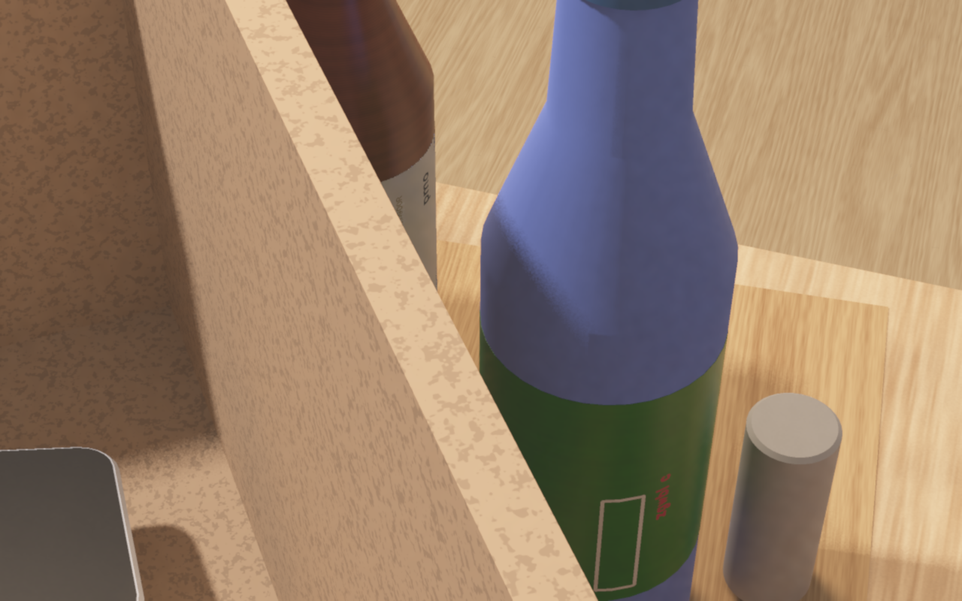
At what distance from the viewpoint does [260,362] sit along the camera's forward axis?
1.404 ft

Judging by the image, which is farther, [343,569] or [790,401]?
[790,401]

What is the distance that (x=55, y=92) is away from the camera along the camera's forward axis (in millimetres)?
528

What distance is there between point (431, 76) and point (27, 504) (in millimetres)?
159

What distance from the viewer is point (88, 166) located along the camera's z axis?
0.550 metres

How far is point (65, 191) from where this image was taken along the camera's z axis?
0.553 metres

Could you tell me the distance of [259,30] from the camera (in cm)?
34.3

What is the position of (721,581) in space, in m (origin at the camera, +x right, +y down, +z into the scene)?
(0.070, 0.081, 0.523)

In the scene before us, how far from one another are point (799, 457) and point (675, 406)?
0.063 meters

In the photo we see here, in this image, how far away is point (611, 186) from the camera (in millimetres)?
386

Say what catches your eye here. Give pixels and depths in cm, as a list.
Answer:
- cylinder (781, 497): 48.1 cm

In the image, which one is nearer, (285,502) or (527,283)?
(527,283)

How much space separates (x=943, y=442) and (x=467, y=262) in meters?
0.169

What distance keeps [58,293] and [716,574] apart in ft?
0.740

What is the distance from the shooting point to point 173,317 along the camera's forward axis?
59.5 cm

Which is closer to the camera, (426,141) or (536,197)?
(536,197)

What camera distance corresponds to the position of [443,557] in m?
0.285

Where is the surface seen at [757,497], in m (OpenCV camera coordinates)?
(0.074, 0.053, 0.486)
